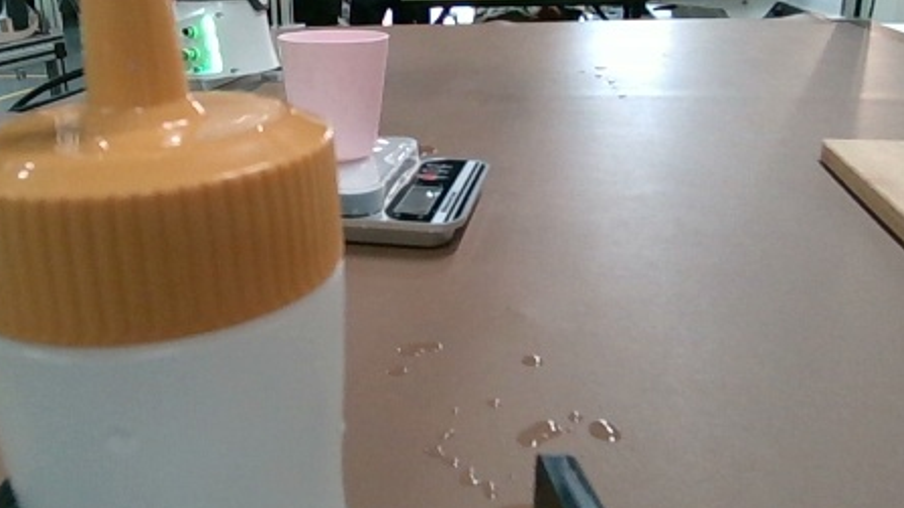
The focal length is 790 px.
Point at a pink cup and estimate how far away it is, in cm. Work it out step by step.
Location: (332, 67)
Edge pixels: (288, 95), (381, 95)
Apparent size = 381 - 288 = 93 px
Physical size: about 6.3 cm
Depth = focal length * physical size / apparent size = 790 * 6.3 / 93 = 53.5 cm
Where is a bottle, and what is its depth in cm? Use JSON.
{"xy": [148, 241], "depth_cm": 8.2}
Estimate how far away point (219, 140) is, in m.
0.090
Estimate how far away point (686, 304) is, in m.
0.400
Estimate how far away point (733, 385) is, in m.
0.327
